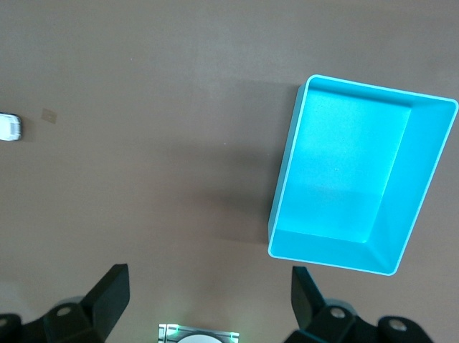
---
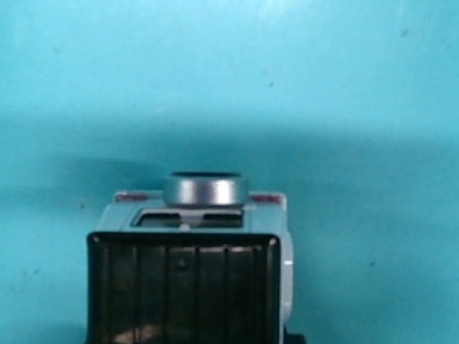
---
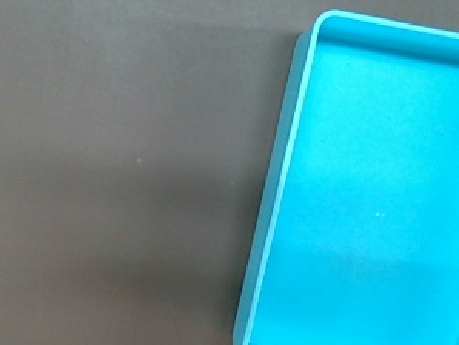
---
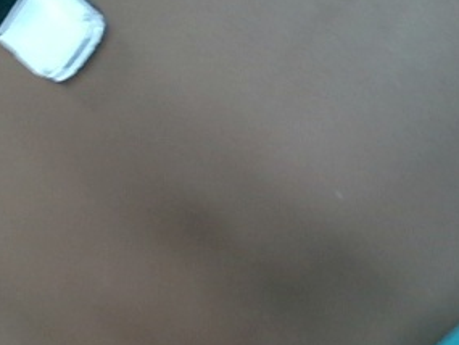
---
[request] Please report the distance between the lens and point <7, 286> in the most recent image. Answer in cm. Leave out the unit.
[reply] 42.7
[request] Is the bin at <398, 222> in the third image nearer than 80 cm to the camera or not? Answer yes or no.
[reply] Yes
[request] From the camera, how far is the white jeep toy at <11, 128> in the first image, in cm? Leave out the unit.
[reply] 52.9
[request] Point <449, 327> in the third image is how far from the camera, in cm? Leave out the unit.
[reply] 60.2
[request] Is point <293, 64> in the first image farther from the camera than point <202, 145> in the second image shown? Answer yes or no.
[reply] Yes
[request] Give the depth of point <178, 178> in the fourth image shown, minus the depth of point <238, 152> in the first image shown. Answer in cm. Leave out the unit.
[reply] -14.8
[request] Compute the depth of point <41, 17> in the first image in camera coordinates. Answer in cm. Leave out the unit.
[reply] 50.0
